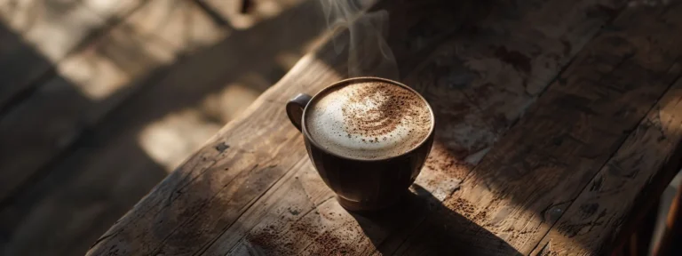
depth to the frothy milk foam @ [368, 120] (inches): 28
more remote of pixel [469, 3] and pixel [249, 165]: pixel [469, 3]
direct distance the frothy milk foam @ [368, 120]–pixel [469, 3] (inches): 10
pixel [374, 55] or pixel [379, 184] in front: pixel [379, 184]
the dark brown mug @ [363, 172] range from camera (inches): 27
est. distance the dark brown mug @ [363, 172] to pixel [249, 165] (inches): 5
